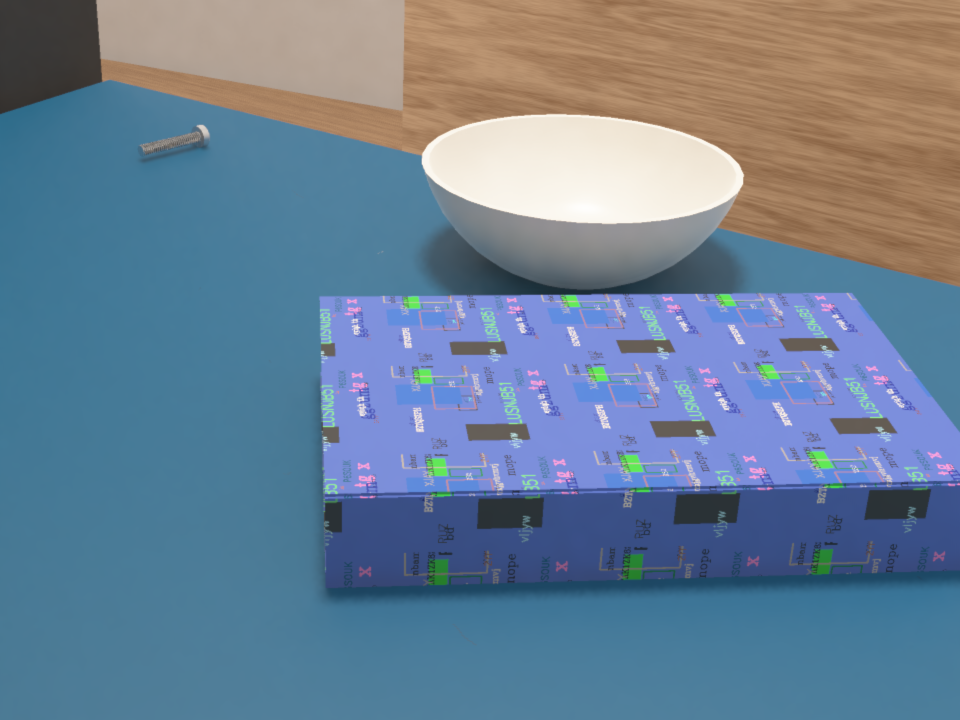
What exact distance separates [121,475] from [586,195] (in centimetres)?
29.6

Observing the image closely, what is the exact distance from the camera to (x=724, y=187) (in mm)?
672

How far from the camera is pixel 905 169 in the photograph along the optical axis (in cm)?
101.2

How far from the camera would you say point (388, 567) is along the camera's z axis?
45.4 centimetres

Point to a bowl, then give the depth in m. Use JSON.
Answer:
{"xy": [580, 187], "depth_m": 0.723}

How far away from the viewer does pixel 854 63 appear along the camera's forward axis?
1.003 meters

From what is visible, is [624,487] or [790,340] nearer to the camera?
[624,487]

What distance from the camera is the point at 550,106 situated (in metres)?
1.136

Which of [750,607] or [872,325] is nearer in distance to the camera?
[750,607]

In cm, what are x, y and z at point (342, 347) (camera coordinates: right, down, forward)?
(-4.7, -0.4, 52.7)

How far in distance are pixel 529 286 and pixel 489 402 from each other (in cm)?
17.0

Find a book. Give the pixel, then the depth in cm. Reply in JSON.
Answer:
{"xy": [626, 440], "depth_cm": 47.6}

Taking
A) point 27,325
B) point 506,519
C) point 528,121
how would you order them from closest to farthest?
1. point 506,519
2. point 27,325
3. point 528,121

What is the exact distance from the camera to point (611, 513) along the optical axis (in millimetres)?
454

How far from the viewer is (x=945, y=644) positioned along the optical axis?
0.442 meters

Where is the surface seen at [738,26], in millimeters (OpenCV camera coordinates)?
(174, -225, 1036)

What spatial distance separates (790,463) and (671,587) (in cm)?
5.3

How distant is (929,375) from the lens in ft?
1.958

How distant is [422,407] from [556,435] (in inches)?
1.77
